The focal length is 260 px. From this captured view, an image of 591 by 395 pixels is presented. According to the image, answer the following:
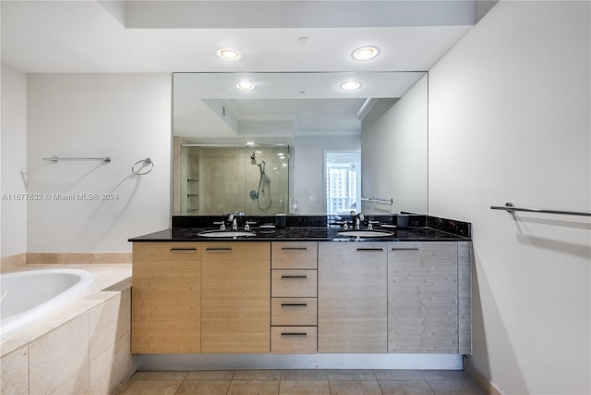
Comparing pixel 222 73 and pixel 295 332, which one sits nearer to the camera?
pixel 295 332

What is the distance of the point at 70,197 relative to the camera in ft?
7.22

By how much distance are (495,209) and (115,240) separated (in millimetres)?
2694

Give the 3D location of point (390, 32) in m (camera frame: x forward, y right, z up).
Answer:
(1.64, 0.59, 1.03)

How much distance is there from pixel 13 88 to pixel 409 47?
3.04 m

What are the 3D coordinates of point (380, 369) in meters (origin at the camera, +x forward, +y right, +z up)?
(1.75, 0.57, -1.14)

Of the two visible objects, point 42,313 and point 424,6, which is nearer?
point 42,313

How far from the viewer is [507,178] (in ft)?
4.42

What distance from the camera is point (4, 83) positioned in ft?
6.63

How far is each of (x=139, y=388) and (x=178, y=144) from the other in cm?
174

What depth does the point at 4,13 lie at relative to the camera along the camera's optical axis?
149 centimetres

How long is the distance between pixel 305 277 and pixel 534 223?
119 centimetres

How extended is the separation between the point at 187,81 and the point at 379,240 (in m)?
1.98

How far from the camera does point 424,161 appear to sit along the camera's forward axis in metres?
2.22

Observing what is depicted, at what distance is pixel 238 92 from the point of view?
225 cm

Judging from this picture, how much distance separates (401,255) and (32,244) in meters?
2.90

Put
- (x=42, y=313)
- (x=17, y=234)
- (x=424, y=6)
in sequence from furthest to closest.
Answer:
(x=17, y=234)
(x=424, y=6)
(x=42, y=313)

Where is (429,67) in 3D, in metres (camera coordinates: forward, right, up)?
(2.11, 1.08, 1.04)

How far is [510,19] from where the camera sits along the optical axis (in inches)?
52.0

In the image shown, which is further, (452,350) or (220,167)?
(220,167)

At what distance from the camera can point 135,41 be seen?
174 cm

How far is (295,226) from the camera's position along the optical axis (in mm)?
2320

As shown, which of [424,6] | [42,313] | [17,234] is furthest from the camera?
[17,234]
